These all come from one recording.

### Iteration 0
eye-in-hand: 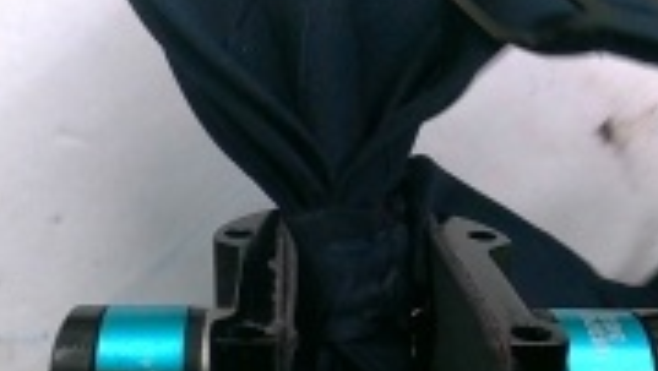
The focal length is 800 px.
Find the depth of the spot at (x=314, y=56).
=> Around 0.08 m.
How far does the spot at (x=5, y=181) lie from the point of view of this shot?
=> Roughly 0.14 m from the viewpoint.
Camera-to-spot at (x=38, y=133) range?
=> 0.14 m.

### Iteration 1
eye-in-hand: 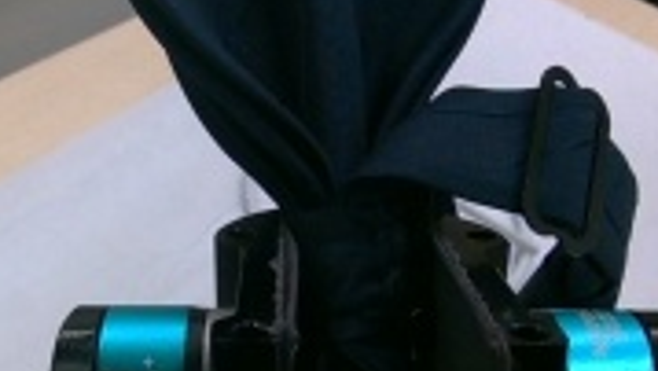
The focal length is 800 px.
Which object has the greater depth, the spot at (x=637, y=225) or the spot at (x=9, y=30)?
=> The spot at (x=9, y=30) is further.
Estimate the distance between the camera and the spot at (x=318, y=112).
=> That's 0.08 m.

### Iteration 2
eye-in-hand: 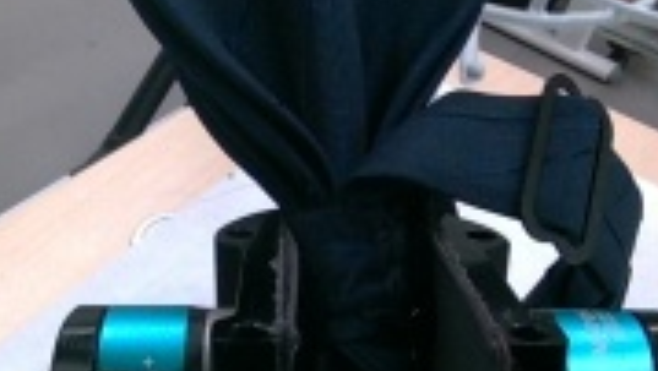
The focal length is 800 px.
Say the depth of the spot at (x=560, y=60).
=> Around 2.08 m.
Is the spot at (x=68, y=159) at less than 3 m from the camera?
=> yes
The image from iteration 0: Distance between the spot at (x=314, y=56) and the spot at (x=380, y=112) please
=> It comes to 0.01 m.
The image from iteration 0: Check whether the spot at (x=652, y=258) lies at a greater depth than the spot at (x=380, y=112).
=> yes

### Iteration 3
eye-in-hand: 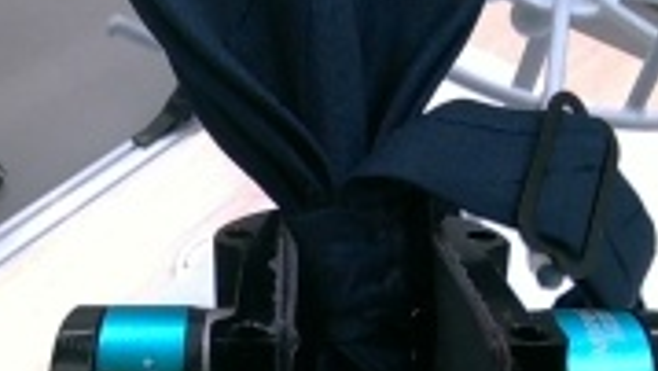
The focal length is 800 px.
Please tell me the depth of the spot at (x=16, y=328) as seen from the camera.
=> The camera is 0.35 m from the spot at (x=16, y=328).

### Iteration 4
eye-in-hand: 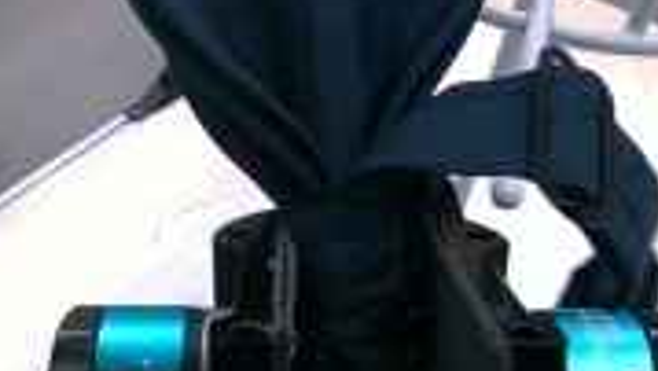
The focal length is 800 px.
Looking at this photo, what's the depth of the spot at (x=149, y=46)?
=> That's 1.50 m.
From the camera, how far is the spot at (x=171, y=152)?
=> It's 0.42 m away.
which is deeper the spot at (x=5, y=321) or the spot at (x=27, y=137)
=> The spot at (x=27, y=137) lies farther out.
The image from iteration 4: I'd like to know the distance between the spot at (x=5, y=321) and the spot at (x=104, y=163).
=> Approximately 0.11 m.
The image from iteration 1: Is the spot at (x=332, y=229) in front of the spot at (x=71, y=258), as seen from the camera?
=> yes

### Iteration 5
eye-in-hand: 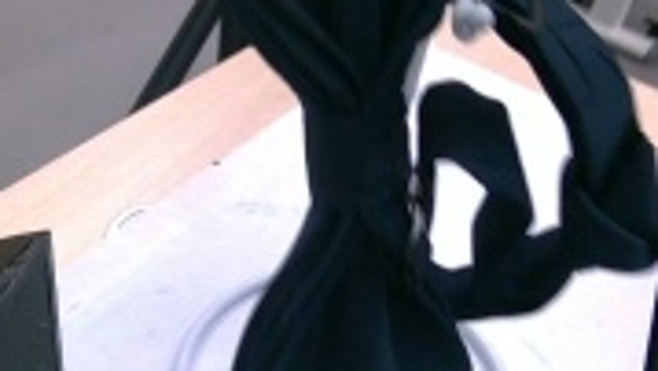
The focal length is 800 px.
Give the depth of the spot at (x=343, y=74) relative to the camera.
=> Approximately 0.12 m.
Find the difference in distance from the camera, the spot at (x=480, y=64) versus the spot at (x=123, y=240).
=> Around 0.18 m, I think.
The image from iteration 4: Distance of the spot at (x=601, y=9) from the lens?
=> Somewhere near 0.57 m.
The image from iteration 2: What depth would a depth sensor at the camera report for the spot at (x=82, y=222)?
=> About 0.42 m from the camera.
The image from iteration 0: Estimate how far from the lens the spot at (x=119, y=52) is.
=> 0.15 m, roughly.
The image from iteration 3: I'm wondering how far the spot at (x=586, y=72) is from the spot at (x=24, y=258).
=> approx 0.38 m
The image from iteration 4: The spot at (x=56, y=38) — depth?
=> 1.48 m, roughly.
